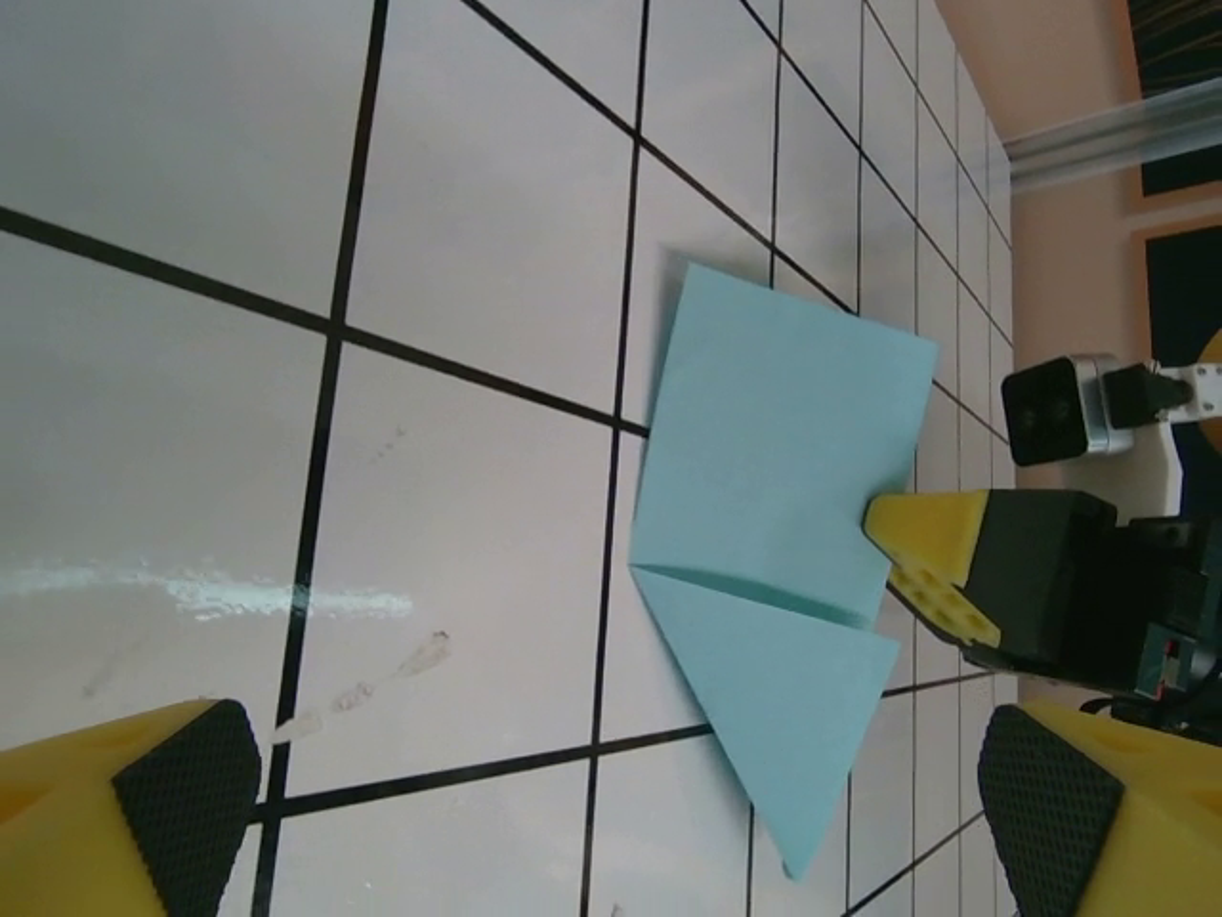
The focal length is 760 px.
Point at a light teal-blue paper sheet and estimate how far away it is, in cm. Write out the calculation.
Pixel: (791, 400)
Edges: (736, 772), (809, 302)
Span in pixels = sqrt((809 - 736)^2 + (772 - 302)^2) = 476 px
Real span ≈ 16.9 cm
Distance from the camera = focal length * real span / span in pixels = 760 * 16.9 / 476 = 27.0 cm
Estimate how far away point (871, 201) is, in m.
0.434
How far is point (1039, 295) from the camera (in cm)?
75.0
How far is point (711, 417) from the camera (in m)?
0.262
